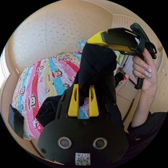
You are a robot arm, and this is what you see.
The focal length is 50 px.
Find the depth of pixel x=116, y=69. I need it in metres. 0.550 m
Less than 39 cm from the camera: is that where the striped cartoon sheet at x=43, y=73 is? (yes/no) No
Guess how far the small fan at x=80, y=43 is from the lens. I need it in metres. 1.044 m
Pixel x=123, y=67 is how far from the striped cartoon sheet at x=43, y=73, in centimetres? 231.3 cm
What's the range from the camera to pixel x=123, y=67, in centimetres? 146.6 cm
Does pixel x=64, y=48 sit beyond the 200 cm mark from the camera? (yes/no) No
